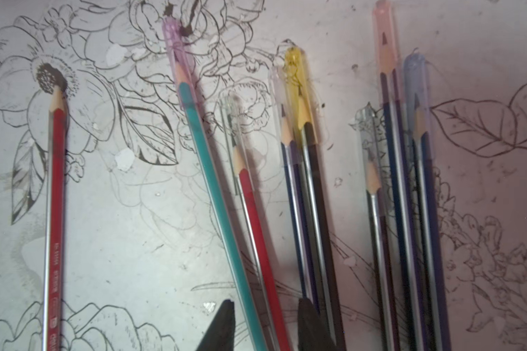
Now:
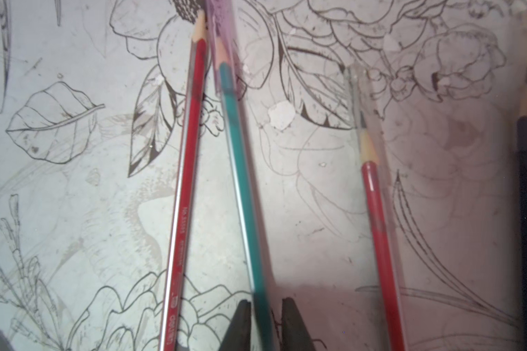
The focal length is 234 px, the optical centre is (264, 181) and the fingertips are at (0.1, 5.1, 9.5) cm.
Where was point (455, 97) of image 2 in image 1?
[244, 131]
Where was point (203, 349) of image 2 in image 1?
out of view
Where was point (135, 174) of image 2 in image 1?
[17, 221]
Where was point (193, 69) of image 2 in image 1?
[52, 133]
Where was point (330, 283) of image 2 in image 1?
[172, 288]
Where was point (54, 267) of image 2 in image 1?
out of view
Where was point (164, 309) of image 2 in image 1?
[44, 330]
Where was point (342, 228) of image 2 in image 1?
[177, 242]
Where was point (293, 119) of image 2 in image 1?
[133, 162]
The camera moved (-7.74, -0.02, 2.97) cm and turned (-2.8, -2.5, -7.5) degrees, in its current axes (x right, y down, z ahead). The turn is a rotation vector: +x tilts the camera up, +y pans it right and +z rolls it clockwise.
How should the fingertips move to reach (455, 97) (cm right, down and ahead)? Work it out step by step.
Same point in image 1: (244, 131)
Lens distortion: small
Corrected for the turn = (244, 131) rotated by (2.8, 2.5, 7.5) degrees = (262, 118)
Parallax in x = 262 - 455 = -193 px
Pixels from centre = 262 - 264 = -2 px
Depth = (focal length × move right - pixels from centre × move ahead) / parallax = (234 × (-7.74) - (-2) × 2.97) / (-193) = (-1811.16 - (-5.94)) / (-193) = -1805.22 / (-193) = 9.4 cm
Right of the camera ≈ 7.7 cm
Down from the camera ≈ -3.1 cm
From the fingertips = (right, down, depth) - fingertips = (7.7, -3.1, 9.4) - (0.1, 5.1, 9.5) = (7.6, -8.2, -0.1) cm
Would closing now pinch that exact spot? no
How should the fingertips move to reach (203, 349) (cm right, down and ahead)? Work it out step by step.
Same point in image 1: out of view, so can't triangulate
Depth by eye ≈ 10.7 cm
Right of the camera ≈ -2.8 cm
Down from the camera ≈ 7.2 cm
From the fingertips = (right, down, depth) - fingertips = (-2.8, 7.2, 10.7) - (0.1, 5.1, 9.5) = (-2.9, 2.1, 1.2) cm
Would closing now pinch that exact spot? no
